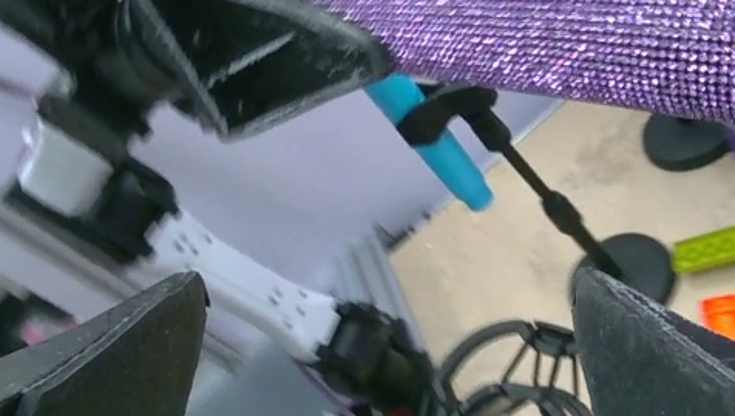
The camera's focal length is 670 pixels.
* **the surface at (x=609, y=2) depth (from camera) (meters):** 0.151
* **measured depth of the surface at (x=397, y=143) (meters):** 0.949
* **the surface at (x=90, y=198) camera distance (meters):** 0.571
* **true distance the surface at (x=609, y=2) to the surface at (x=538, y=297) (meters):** 0.612
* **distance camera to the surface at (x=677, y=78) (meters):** 0.144
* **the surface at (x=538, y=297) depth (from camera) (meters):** 0.731
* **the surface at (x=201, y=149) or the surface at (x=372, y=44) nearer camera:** surface at (x=372, y=44)
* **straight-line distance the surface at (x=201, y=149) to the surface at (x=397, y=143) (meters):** 0.268
